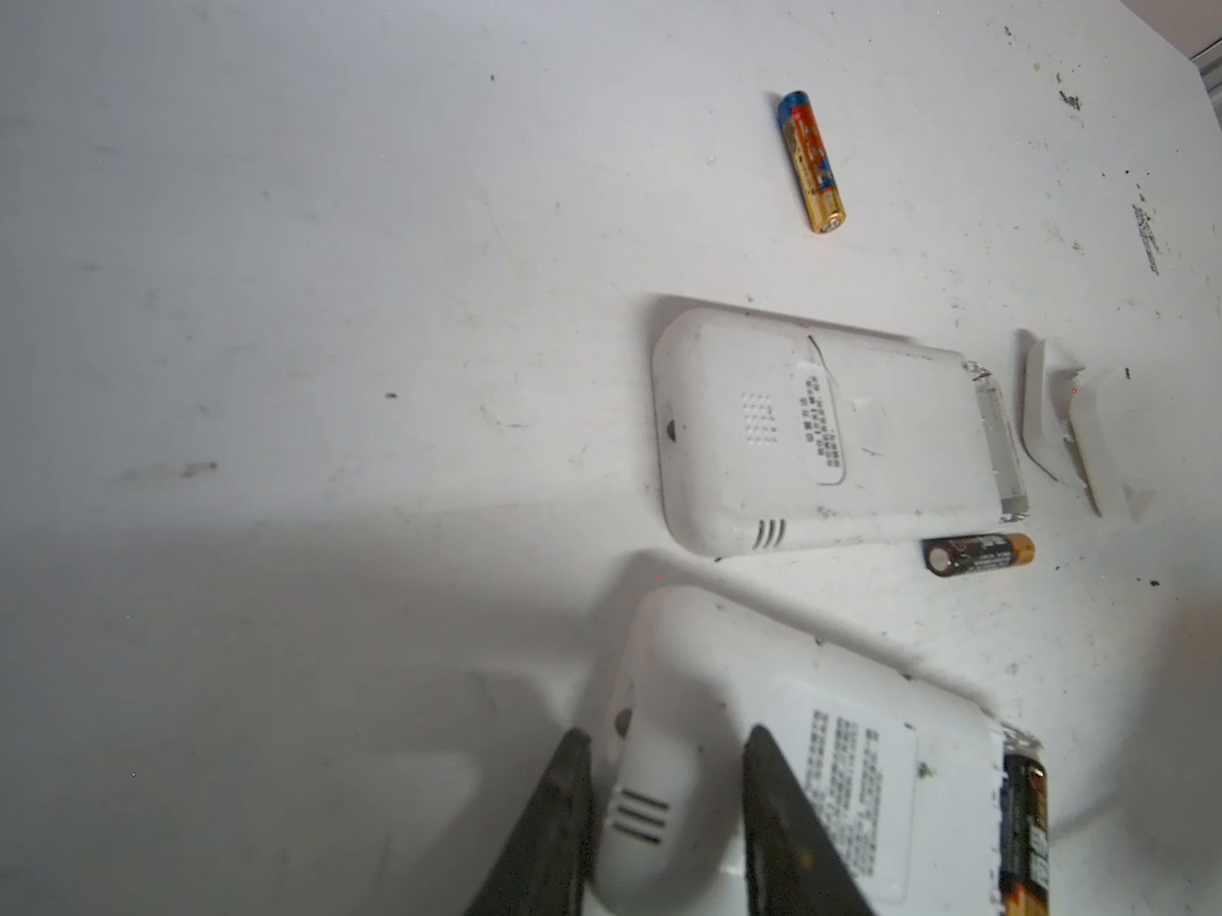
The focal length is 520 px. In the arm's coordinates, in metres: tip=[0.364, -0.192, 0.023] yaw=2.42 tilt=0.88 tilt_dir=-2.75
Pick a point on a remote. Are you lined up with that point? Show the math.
Remote: pixel (865, 773)
Where the gripper would land if it went straight down: (659, 755)
Gap right in the image: about 0.046 m
Gap up in the image: about -0.007 m
Image right, in the arm's axes = (cos(yaw), sin(yaw)) = (cos(2.42), sin(2.42)) = (-0.751, 0.661)
Image up, in the arm's axes = (-sin(yaw), cos(yaw)) = (-0.661, -0.751)
Move = gap right * image right + gap up * image up = 0.046 * (-0.751, 0.661) + (-0.007) * (-0.661, -0.751) = (-0.030, 0.036) m
New position = tip + move = (0.364, -0.192) + (-0.030, 0.036) = (0.334, -0.156) m
Length of the move = sqrt((-0.030)^2 + 0.036^2) = 0.047 m
Lined up (within 0.02 m)? 0.047 >= 0.02, so no
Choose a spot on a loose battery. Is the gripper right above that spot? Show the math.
Loose battery: pixel (977, 554)
Where the gripper would land if it went straight down: (659, 755)
Gap right in the image: about 0.108 m
Gap up in the image: about 0.039 m
Image right, in the arm's axes = (cos(yaw), sin(yaw)) = (cos(2.42), sin(2.42)) = (-0.751, 0.661)
Image up, in the arm's axes = (-sin(yaw), cos(yaw)) = (-0.661, -0.751)
Move = gap right * image right + gap up * image up = 0.108 * (-0.751, 0.661) + 0.039 * (-0.661, -0.751) = (-0.107, 0.042) m
New position = tip + move = (0.364, -0.192) + (-0.107, 0.042) = (0.257, -0.150) m
Length of the move = sqrt((-0.107)^2 + 0.042^2) = 0.115 m
Lined up (within 0.02 m)? 0.115 >= 0.02, so no
